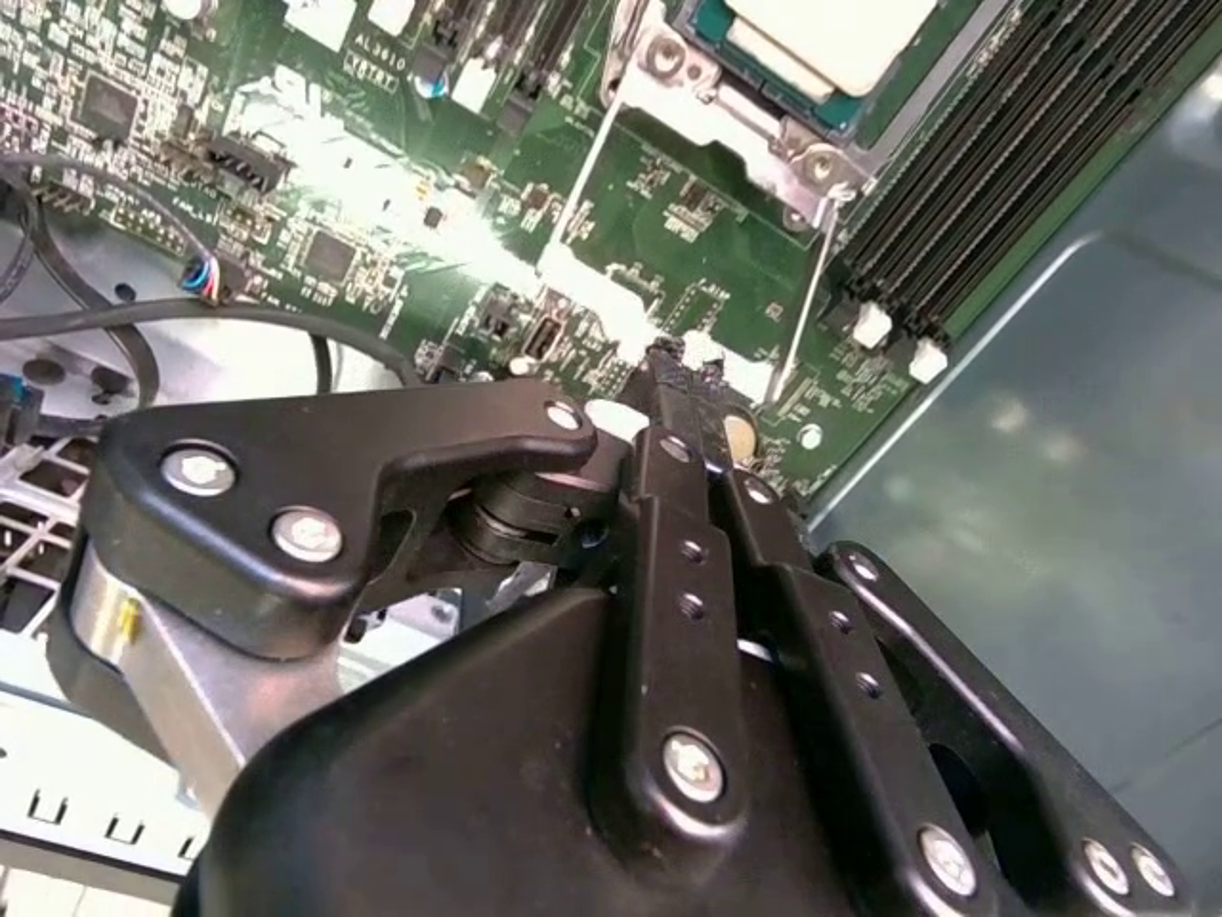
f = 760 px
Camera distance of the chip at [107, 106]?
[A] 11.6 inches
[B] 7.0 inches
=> [B] 7.0 inches
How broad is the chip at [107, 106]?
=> 0.5 inches
